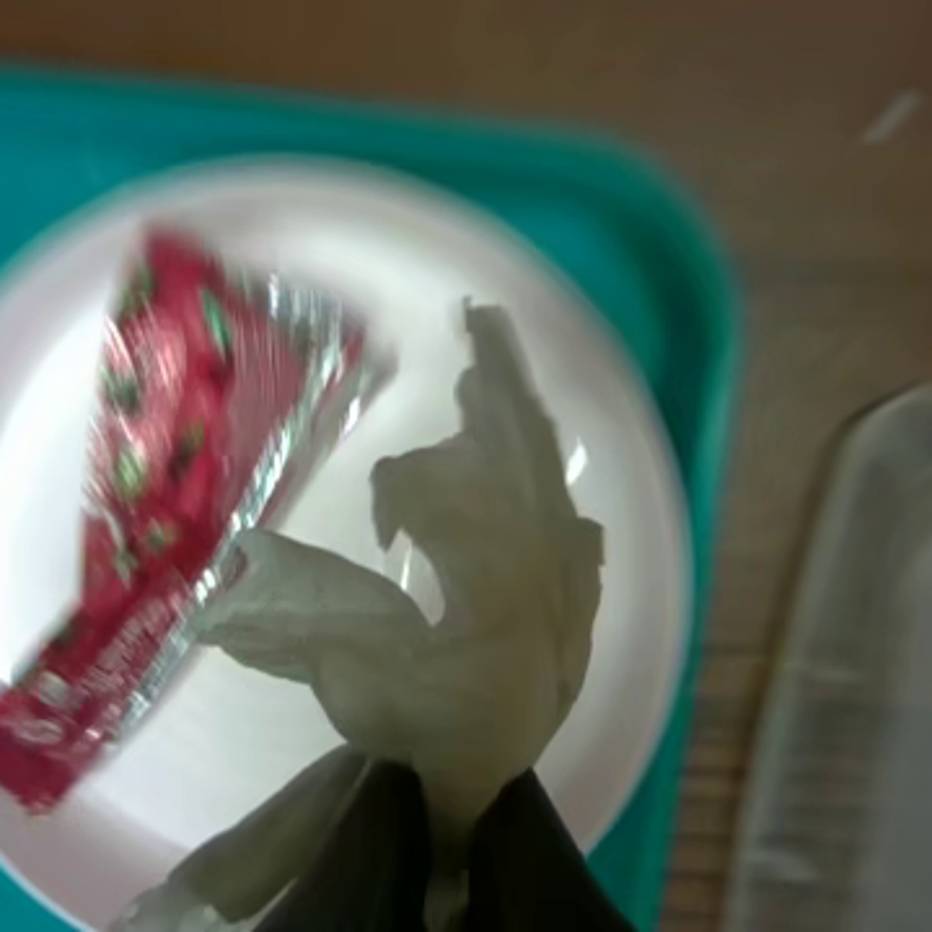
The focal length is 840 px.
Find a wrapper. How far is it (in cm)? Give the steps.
Pixel: (242, 366)
Edge pixels: (28, 805), (280, 277)
Span in pixels = √((280 - 28)² + (805 - 277)²) = 585 px
Actual span ≈ 13.5 cm
Depth = focal length · actual span / span in pixels = 840 · 13.5 / 585 = 19.4 cm
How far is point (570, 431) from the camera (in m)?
0.190
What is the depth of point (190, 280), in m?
0.193
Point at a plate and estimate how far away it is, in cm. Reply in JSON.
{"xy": [335, 221], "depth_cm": 19.0}
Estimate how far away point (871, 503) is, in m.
0.196
